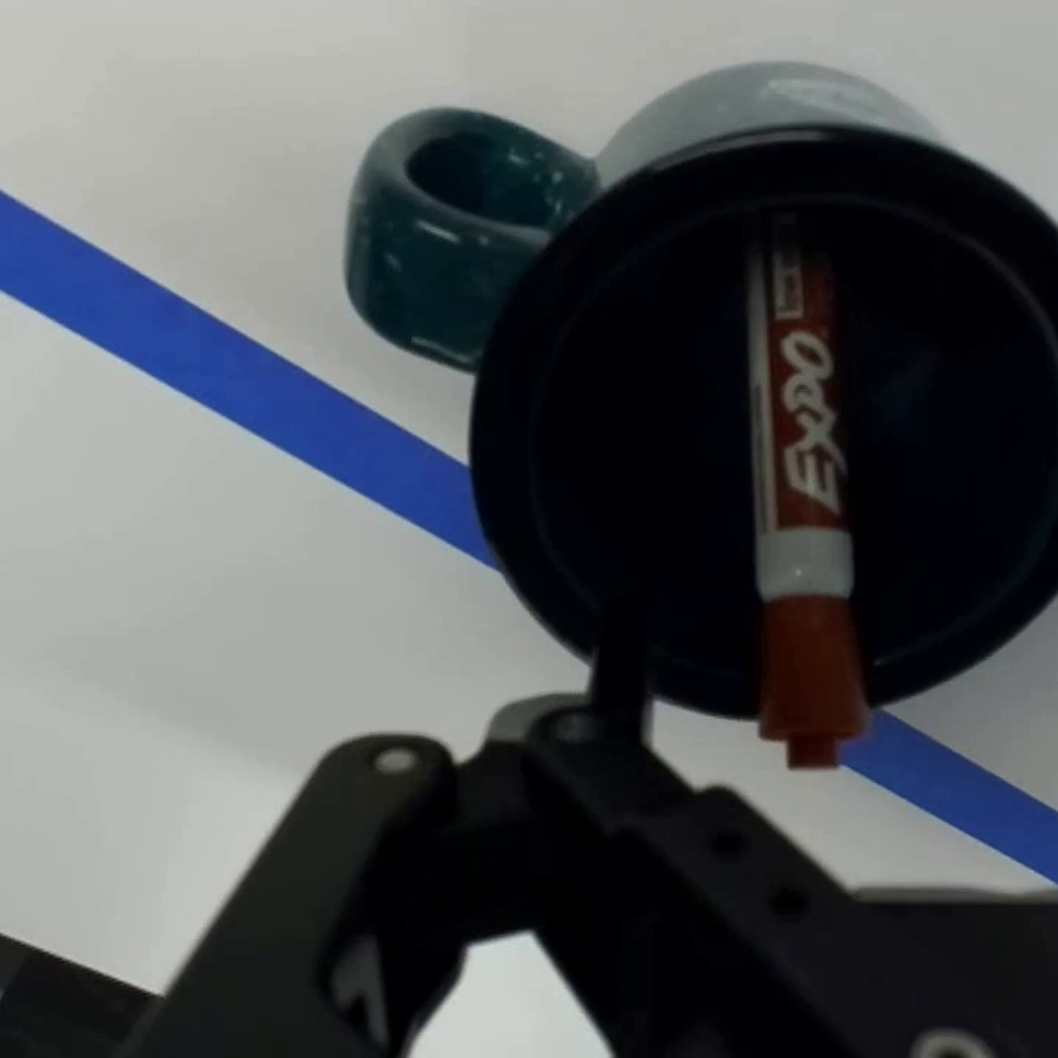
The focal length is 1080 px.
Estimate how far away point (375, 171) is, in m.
0.17
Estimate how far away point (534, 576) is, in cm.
17.3
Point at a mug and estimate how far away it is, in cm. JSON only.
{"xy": [542, 262], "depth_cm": 14.8}
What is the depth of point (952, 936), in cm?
9.1
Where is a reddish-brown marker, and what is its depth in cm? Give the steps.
Location: (810, 681)
Endpoints: (756, 490), (846, 488)
Size in the image = sqrt((846 - 756)^2 + (490 - 488)^2) = 90 px
Actual size: about 1.5 cm
Depth = focal length * actual size / size in the image = 1080 * 1.5 / 90 = 18.0 cm
